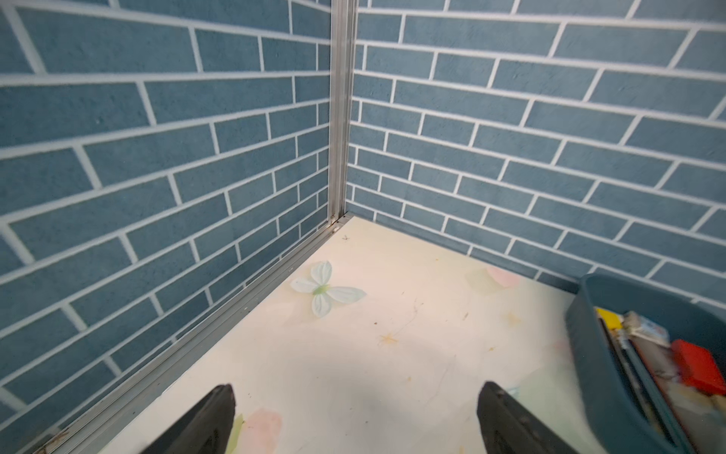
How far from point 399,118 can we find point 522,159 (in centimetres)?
20.6

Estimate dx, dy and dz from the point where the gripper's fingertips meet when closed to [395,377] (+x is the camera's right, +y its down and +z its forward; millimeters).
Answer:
(48, 97, 203)

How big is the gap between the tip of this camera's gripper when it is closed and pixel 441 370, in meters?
0.256

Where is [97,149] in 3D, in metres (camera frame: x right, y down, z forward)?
(-0.226, -0.078, 0.223)

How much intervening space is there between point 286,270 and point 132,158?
24.4cm

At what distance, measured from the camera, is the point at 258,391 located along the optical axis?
275 millimetres

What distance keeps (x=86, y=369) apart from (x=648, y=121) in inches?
27.73

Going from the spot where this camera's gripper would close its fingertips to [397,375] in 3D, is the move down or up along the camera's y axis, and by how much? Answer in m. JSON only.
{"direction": "down", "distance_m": 0.095}

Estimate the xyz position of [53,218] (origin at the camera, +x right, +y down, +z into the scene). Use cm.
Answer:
(-25.3, -2.0, 21.3)

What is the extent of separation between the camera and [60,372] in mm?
251

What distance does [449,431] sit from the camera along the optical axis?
0.849ft

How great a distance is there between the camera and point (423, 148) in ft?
1.487

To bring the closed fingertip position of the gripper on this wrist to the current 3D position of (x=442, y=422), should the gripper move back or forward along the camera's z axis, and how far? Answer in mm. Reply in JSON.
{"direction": "forward", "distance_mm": 170}

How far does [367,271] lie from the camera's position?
1.442ft

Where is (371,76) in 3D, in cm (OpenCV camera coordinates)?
(2.9, -26.8, 43.5)

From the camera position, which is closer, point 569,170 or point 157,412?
point 157,412

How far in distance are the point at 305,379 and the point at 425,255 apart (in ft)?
1.005

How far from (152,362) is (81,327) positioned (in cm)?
9.5

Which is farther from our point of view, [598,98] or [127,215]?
[598,98]

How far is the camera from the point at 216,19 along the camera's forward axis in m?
0.274

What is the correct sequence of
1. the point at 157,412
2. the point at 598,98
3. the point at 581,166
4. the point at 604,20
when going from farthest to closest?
the point at 581,166 > the point at 598,98 > the point at 604,20 > the point at 157,412

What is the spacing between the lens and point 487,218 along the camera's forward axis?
1.518 ft

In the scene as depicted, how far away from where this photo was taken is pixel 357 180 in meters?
0.551

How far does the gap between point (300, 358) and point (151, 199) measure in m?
0.234

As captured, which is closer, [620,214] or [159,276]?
[159,276]

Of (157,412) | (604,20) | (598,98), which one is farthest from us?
(598,98)

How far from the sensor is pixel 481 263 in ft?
1.582
